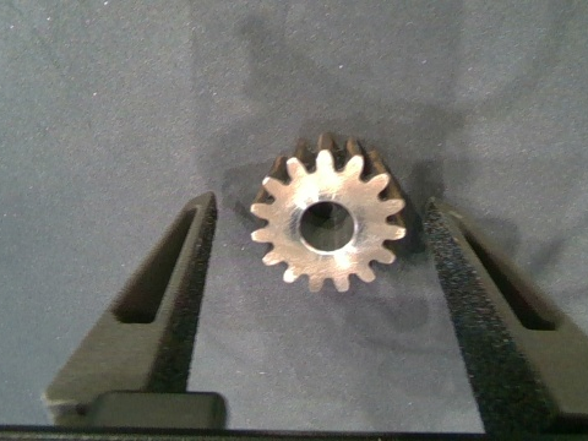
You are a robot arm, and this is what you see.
1. How far is the small gear at (327, 221) located from point (63, 328), in metres?
Approximately 0.123 m
2. depth of the small gear at (327, 221)
Give it in metres.
Approximately 0.127 m
3. Quick one: point (159, 114) nearer the lens than point (295, 408)? (yes/no)
Yes
4. Which is the closer of the two, point (63, 328) or point (281, 232)?
Point (281, 232)
5. Compare the depth of point (382, 363) and point (557, 67); which is closer to the camera?
Point (557, 67)
6. I'd like to know the distance between point (557, 67) and point (524, 112). Give it in metres.
Approximately 0.014 m
7. Tell me if point (524, 112) is nearer to the camera than 0.15 m. (yes/no)
Yes
8. Estimate the true distance between point (295, 408) and point (159, 114). Give it in metres.
Approximately 0.132 m
